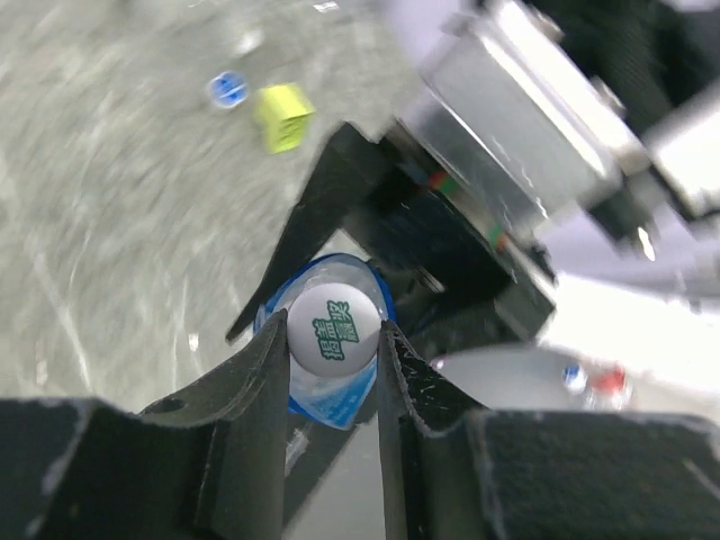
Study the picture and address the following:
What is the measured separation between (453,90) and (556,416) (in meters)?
0.064

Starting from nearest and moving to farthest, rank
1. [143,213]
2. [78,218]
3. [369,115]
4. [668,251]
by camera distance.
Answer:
1. [78,218]
2. [143,213]
3. [369,115]
4. [668,251]

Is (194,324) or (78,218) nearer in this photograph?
(78,218)

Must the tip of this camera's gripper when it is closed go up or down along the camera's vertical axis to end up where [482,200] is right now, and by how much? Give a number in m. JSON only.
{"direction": "up", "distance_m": 0.032}

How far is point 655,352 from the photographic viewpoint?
1.035 ft

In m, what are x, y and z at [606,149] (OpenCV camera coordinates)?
(0.046, -0.023, 0.081)

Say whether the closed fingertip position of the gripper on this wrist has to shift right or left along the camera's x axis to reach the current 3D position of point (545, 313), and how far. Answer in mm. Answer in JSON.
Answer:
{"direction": "right", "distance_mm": 67}

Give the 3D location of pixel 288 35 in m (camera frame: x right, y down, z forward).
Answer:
(-0.073, -0.246, 0.453)

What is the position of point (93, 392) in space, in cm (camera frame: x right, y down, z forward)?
(-19.8, 8.9, 32.6)

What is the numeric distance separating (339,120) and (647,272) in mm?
480

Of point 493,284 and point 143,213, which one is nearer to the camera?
point 493,284

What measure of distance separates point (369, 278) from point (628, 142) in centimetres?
11.2

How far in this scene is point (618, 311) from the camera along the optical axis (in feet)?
1.090

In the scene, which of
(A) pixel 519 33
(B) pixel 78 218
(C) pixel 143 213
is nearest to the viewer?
(A) pixel 519 33

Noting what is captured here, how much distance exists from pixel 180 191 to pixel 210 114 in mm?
79

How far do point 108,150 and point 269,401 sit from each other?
34.2 centimetres

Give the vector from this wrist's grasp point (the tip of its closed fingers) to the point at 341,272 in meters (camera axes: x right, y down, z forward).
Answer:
(-0.001, -0.018, 0.022)

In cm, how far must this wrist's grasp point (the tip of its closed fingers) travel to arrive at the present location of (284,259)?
4.0

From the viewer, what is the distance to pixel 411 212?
0.507ft

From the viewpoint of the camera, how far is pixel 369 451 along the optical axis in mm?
32

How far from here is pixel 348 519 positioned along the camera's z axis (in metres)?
0.029

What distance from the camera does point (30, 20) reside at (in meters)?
0.318

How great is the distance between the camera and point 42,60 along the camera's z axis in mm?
321

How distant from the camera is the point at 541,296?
0.474 ft

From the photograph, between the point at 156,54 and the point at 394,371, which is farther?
the point at 156,54

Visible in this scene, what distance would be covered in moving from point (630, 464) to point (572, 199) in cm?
6.3

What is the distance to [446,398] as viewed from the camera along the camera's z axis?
0.269 feet
